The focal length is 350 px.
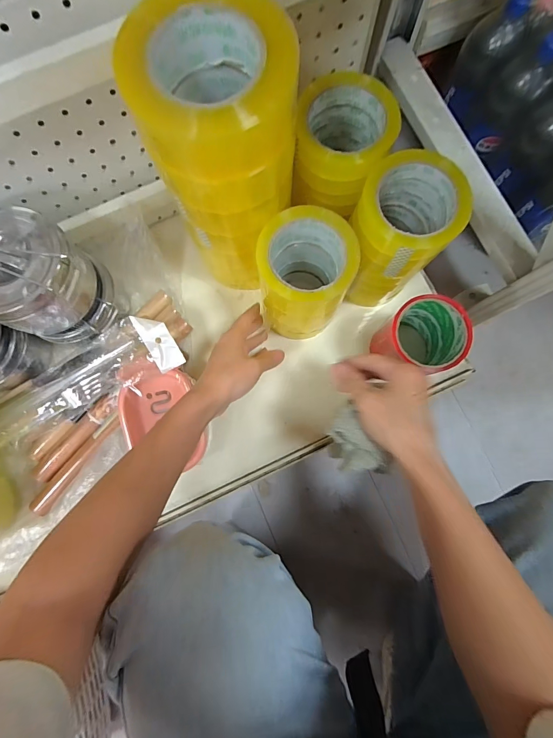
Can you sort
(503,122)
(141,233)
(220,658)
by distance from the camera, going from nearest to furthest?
(220,658) → (141,233) → (503,122)

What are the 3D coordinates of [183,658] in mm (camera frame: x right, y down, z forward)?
(-61, 191, 230)

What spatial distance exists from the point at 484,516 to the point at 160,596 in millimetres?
337

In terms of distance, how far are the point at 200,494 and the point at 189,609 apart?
25.3 cm

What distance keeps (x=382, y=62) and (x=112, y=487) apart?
2.415 ft

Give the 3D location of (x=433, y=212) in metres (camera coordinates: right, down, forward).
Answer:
(0.173, -0.172, 0.383)

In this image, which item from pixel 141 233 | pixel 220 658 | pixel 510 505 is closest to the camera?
pixel 220 658

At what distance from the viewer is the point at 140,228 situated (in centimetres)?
44.7

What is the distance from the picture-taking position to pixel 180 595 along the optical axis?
239 mm

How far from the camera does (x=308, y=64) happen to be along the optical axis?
395mm

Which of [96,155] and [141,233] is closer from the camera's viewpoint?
[96,155]

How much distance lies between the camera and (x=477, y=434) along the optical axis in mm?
641

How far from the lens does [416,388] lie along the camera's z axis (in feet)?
1.071

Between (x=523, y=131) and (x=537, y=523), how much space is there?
0.548 m

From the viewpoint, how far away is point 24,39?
0.269 meters

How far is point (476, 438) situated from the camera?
64.1 centimetres

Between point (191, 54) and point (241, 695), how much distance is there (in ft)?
1.545

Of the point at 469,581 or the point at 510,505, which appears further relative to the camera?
the point at 510,505

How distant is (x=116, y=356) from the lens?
1.442ft

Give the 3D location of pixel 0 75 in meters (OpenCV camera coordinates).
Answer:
(-0.221, -0.234, 0.279)

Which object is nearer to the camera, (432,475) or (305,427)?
(432,475)

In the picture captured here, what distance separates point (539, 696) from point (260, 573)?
204mm

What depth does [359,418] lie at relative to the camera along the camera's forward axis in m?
0.345
